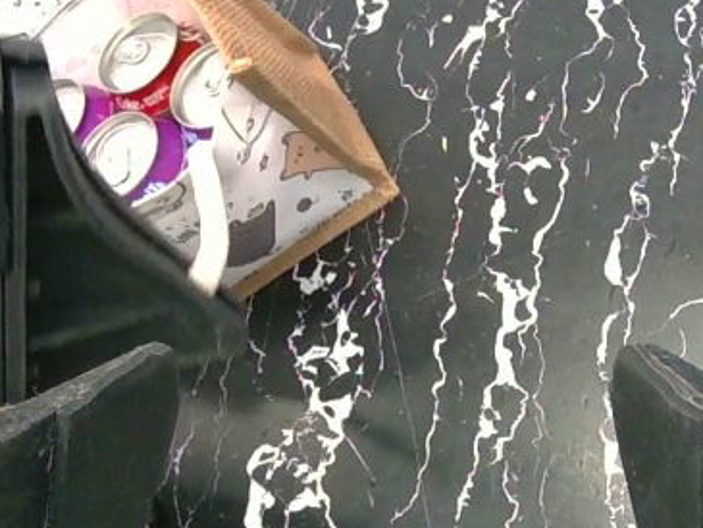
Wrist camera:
- canvas bag visible: True
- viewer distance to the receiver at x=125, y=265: Not in view
